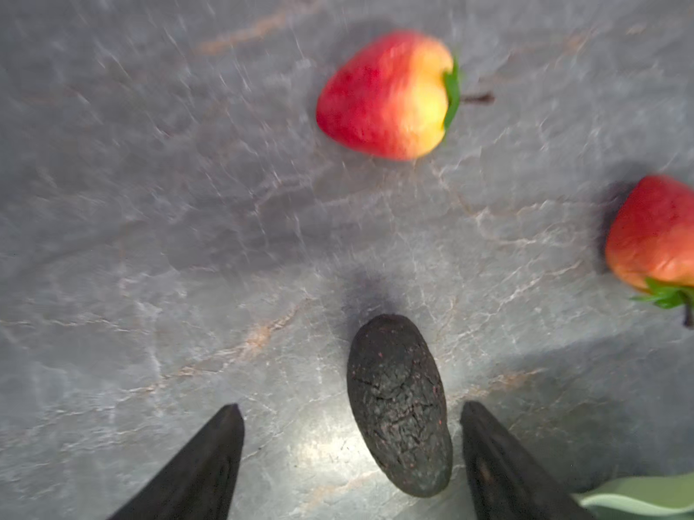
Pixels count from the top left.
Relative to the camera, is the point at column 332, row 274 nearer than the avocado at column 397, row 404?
no
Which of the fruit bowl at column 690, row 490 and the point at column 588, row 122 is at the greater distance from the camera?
the point at column 588, row 122
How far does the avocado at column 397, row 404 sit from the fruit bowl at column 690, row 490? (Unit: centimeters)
13.8 cm
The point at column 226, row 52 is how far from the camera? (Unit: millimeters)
177 mm
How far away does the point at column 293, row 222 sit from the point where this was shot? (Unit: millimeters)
182 mm
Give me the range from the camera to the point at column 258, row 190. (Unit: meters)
0.180 m
